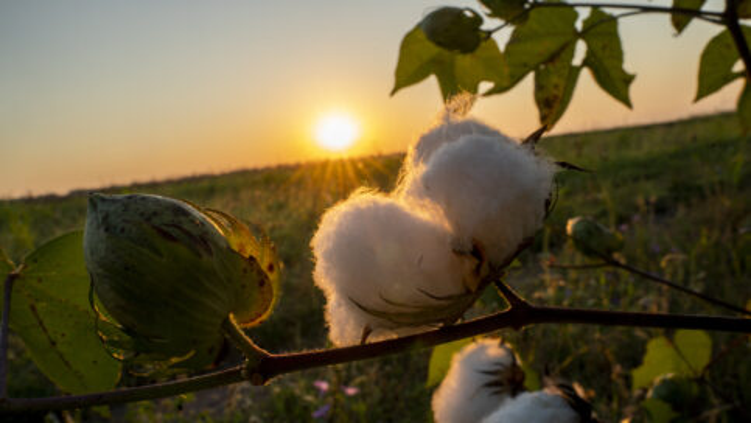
Which would the camera see as farther away: the unopened green cotton boll near 176,274 or the green leaf near 61,318? green leaf
2 inches of clearance, enough for the unopened green cotton boll near 176,274? yes
So how far is the green leaf near 61,318 from the unopened green cotton boll near 176,274? Use inches. Number only. 3.5
